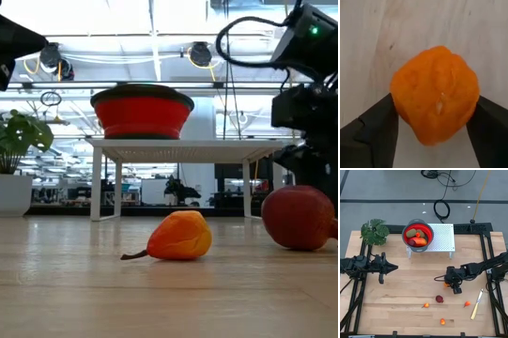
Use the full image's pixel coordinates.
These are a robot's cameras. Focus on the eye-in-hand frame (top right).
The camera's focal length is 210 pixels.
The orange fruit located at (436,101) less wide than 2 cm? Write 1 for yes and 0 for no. 0
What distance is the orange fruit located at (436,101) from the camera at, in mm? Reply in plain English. The camera is separated from the orange fruit located at (436,101) by 83 mm.
